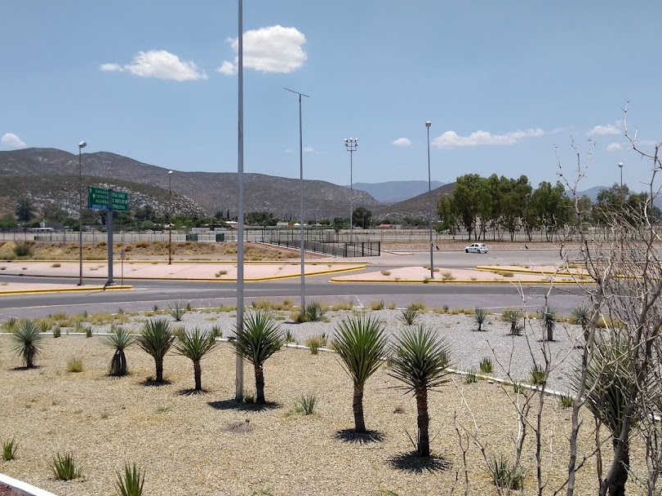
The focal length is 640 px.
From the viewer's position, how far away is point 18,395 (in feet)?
36.0

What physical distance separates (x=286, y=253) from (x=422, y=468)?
56.8m

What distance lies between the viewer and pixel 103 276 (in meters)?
43.6

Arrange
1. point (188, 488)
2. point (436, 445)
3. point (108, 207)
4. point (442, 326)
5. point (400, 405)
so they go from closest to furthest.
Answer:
point (188, 488), point (436, 445), point (400, 405), point (442, 326), point (108, 207)

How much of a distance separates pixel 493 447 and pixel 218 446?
11.5 feet

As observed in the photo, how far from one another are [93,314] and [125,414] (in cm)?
1473

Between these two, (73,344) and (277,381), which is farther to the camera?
(73,344)

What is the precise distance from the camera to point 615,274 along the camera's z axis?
4.26 meters

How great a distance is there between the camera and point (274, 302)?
27.4m

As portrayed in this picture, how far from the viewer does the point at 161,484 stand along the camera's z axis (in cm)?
698

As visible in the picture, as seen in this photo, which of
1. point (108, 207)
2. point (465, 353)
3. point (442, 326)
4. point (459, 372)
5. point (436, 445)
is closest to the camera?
point (436, 445)

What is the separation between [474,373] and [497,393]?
4.10 ft

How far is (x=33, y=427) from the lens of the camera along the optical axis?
30.1 ft

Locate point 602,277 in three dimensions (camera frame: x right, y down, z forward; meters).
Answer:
(1.56, 0.17, 3.70)

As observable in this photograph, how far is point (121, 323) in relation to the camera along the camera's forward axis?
20786 millimetres

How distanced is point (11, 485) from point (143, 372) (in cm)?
625

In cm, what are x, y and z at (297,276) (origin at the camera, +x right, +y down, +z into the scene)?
(-216, 187, 4129)

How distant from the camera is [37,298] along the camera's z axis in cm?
3064

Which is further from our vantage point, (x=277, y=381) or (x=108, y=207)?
(x=108, y=207)

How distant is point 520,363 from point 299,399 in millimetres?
5289

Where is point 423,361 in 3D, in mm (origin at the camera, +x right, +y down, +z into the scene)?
(1149, 1421, 8001)

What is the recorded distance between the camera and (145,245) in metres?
77.1

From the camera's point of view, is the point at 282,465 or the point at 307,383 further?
the point at 307,383
